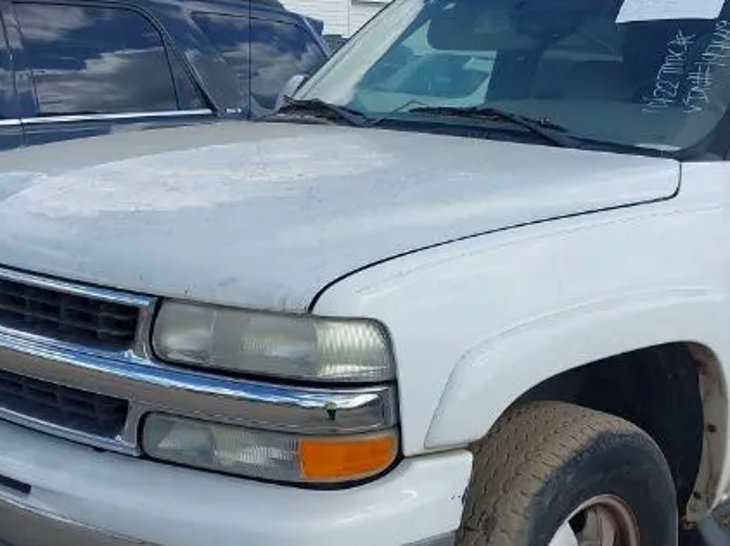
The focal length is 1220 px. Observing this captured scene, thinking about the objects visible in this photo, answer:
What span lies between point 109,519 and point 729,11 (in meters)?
2.21

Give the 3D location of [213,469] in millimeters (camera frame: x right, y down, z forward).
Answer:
(-286, 374, 2344)

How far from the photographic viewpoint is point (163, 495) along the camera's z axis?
2.33 metres

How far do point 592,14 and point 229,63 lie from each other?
3.02 metres

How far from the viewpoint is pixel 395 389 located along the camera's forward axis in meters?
2.27

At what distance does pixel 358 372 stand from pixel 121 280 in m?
0.51

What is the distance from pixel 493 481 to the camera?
253cm

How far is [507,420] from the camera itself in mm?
2674

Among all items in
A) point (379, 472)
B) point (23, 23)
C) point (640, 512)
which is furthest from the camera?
point (23, 23)

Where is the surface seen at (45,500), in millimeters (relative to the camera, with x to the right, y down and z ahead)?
(-628, 451, 2465)

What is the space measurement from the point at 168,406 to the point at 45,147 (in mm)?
1479

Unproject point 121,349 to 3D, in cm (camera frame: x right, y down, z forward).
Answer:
(-47, 15, 243)

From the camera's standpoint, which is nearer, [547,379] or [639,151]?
[547,379]

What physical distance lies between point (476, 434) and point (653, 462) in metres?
0.66

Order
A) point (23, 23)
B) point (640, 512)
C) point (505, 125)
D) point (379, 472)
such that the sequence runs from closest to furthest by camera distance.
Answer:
point (379, 472) → point (640, 512) → point (505, 125) → point (23, 23)

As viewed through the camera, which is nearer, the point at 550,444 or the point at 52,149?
the point at 550,444

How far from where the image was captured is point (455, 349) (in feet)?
7.70

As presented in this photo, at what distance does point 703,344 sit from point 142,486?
140cm

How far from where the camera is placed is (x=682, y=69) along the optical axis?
3335 millimetres

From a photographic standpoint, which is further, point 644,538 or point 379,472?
point 644,538

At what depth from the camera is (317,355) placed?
2237 millimetres

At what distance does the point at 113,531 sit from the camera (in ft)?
7.70

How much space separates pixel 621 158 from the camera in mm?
3044
